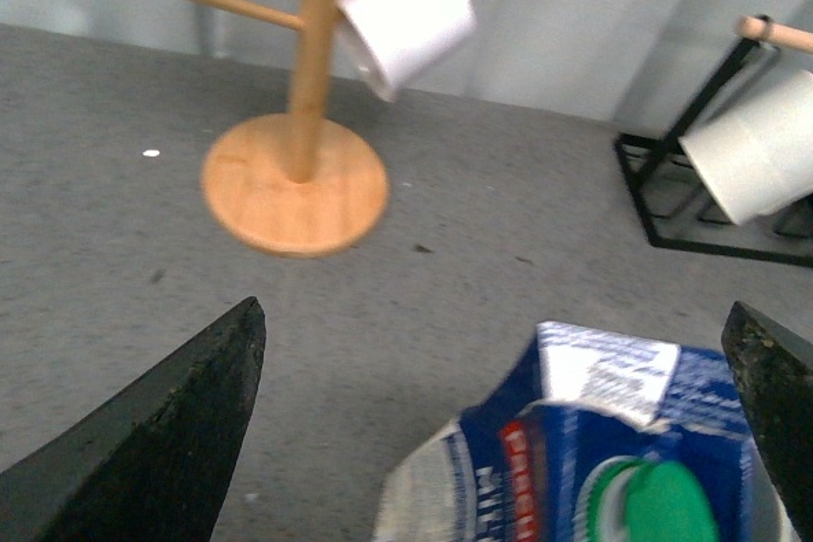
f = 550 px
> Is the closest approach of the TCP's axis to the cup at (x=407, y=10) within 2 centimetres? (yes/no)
No.
